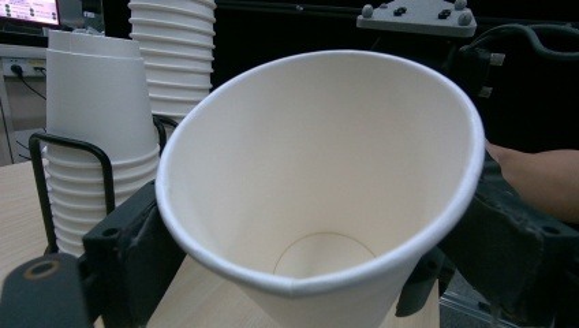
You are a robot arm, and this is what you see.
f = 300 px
> The point at (x=88, y=120): less than 100 millimeters from camera? Write 1 for yes and 0 for no.
0
> At what distance from the camera does the point at (x=120, y=75) appear? Roughly is fine.
221 millimeters
> Check whether the distance from the camera to the point at (x=208, y=123) exceeds 200 millimeters. Write 1 for yes and 0 for no.
0
> Depth order question: does the point at (x=258, y=190) come after the point at (x=210, y=278) going away from the camera? Write 1 for yes and 0 for no.
0
> Quick one: depth of the point at (x=27, y=56)? Roughly is fine.
1207 millimeters
> Give the depth of the point at (x=182, y=155) relative to the camera. Roughly is fine.
84 millimeters
